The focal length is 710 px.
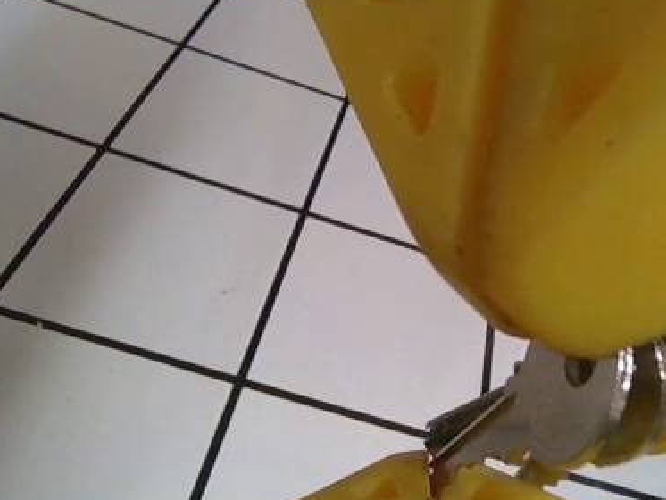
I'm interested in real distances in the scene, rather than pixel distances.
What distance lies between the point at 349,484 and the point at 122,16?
0.40 metres

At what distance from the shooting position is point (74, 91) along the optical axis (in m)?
0.37

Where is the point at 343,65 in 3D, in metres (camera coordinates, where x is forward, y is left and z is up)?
(0.062, -0.001, 0.016)

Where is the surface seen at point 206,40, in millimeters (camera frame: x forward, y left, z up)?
(427, 74, 124)

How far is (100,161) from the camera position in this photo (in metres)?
0.34

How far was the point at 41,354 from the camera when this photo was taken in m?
0.27

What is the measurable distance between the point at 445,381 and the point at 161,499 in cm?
12.2

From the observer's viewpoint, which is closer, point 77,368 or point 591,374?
point 591,374

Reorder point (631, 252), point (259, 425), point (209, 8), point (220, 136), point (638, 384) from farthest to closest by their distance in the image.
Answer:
point (209, 8)
point (220, 136)
point (259, 425)
point (638, 384)
point (631, 252)

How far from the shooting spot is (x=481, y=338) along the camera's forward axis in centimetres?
32.0

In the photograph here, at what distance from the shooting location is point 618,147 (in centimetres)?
4.0

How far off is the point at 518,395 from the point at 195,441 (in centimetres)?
20.3

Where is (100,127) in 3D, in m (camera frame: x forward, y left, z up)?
(0.360, 0.112, 0.060)

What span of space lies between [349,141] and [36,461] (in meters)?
0.22

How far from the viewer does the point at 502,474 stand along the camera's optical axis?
8.4cm

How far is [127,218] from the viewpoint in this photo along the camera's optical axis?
32.5 centimetres

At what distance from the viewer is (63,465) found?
0.816ft

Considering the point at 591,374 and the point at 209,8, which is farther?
the point at 209,8

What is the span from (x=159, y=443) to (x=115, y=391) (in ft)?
0.09

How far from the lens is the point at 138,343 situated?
0.933ft

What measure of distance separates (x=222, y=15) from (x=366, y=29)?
41.5 cm

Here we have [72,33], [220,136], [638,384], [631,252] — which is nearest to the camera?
[631,252]

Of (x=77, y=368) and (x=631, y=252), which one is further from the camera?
(x=77, y=368)
